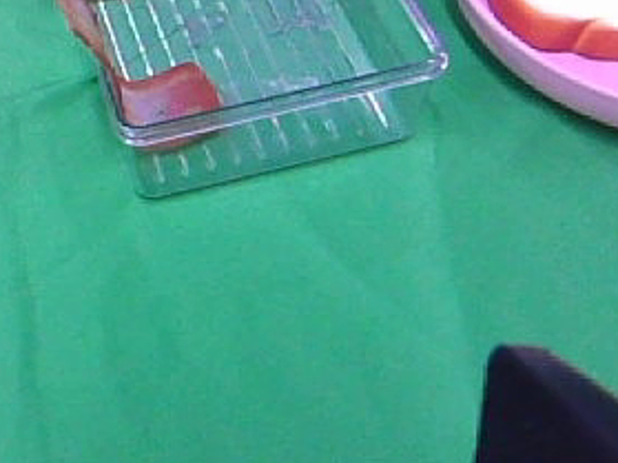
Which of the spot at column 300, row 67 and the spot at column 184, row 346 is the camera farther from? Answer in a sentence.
Between the spot at column 300, row 67 and the spot at column 184, row 346, the object deeper in the scene is the spot at column 300, row 67.

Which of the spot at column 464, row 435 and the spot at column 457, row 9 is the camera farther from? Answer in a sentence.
Between the spot at column 464, row 435 and the spot at column 457, row 9, the object deeper in the scene is the spot at column 457, row 9.

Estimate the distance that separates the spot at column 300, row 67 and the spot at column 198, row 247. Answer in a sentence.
Taking depth into account, the spot at column 300, row 67 and the spot at column 198, row 247 are 10.7 centimeters apart.

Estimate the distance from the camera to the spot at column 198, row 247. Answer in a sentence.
The camera is separated from the spot at column 198, row 247 by 43.2 centimeters.

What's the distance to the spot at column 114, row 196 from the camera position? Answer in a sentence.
Looking through the camera, the spot at column 114, row 196 is about 44.3 centimeters away.

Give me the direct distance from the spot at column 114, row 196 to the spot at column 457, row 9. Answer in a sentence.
Going straight from the spot at column 114, row 196 to the spot at column 457, row 9 covers 18.9 centimeters.

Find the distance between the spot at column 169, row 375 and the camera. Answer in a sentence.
The camera sees the spot at column 169, row 375 at a depth of 39.8 centimeters.

